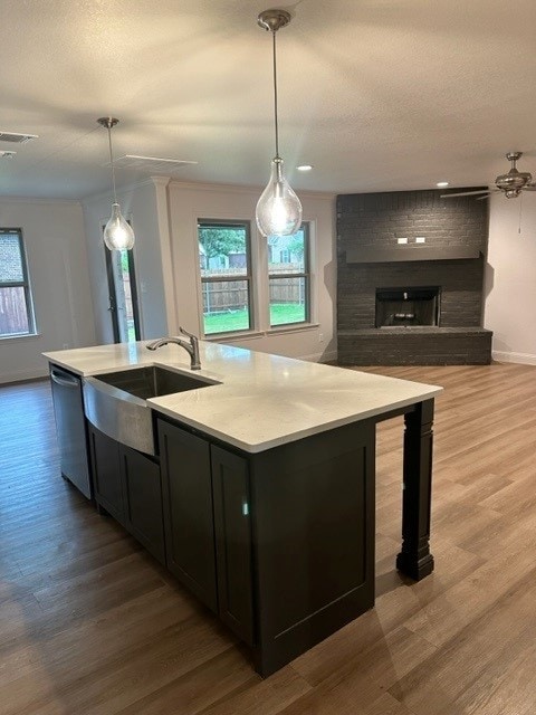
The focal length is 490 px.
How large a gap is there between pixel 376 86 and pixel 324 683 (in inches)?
115

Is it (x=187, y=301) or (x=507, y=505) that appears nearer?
(x=507, y=505)

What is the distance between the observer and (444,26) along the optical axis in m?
2.11

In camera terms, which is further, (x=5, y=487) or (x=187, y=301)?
(x=187, y=301)

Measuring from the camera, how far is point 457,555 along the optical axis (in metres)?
2.46

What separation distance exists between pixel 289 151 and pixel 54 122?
6.26ft

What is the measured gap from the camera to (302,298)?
7098 millimetres

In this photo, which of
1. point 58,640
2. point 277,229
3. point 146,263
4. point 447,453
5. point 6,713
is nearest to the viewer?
point 6,713

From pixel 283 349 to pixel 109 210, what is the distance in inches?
116

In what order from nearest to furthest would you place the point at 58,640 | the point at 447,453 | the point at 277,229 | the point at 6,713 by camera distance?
the point at 6,713 < the point at 58,640 < the point at 277,229 < the point at 447,453

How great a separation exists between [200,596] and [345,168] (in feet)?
14.3

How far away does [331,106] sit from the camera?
10.1 feet

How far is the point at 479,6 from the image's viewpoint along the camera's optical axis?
1.96 metres

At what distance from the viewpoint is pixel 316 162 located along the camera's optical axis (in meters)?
4.72

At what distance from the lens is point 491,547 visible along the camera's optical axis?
252 centimetres

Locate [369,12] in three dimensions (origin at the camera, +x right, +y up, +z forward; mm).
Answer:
(413, 1406, 1983)

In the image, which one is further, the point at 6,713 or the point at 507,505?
the point at 507,505

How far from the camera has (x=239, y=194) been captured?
20.1 ft

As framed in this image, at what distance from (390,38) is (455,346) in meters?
5.17

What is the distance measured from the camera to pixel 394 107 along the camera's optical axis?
3.14 metres

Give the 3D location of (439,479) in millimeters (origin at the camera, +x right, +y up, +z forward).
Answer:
(1163, -830, 3297)

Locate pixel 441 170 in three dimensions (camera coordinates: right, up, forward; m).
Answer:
(1.90, 2.05, 5.32)

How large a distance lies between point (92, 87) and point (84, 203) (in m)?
4.64
